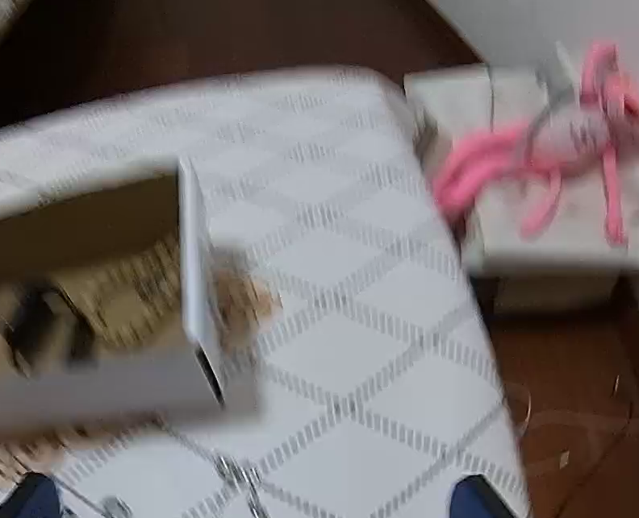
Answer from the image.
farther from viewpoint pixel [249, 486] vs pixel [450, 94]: pixel [450, 94]
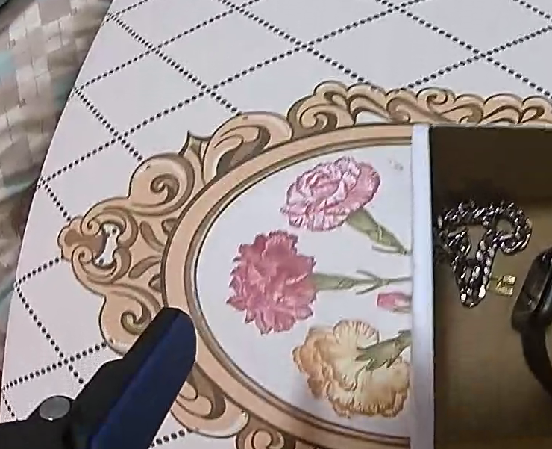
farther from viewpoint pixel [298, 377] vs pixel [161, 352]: pixel [298, 377]
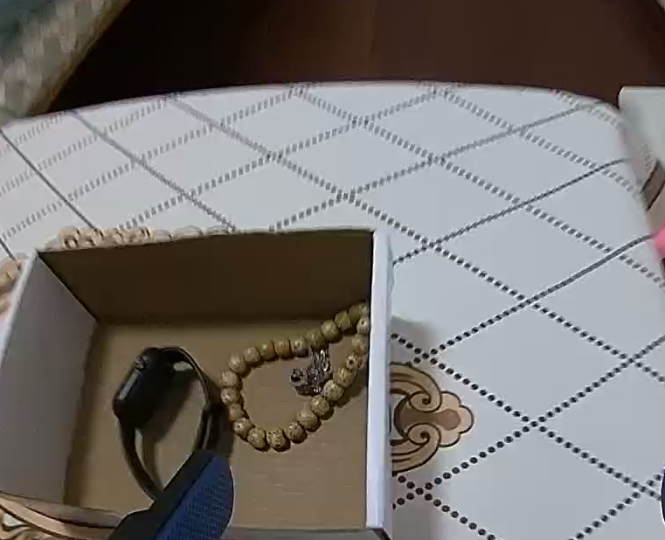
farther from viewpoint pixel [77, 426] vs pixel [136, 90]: pixel [136, 90]
